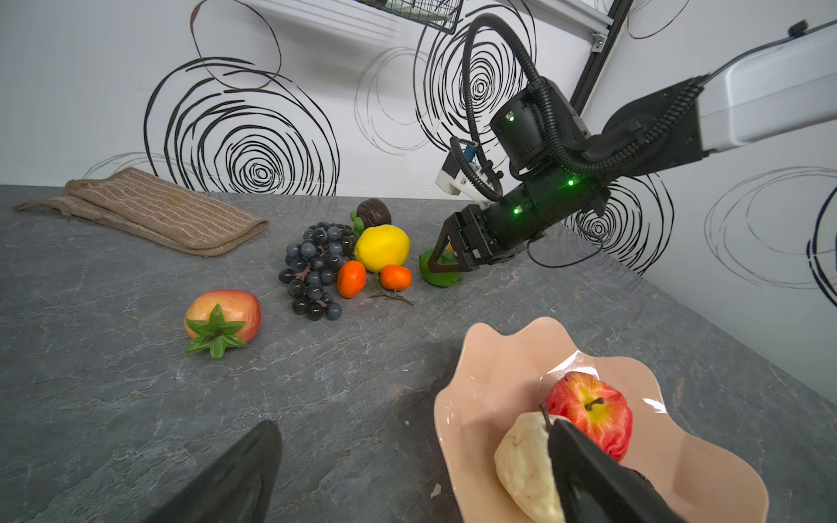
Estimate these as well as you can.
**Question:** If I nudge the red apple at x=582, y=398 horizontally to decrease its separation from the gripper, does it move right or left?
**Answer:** left

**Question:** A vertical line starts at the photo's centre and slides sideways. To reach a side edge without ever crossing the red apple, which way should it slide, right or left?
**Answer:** left

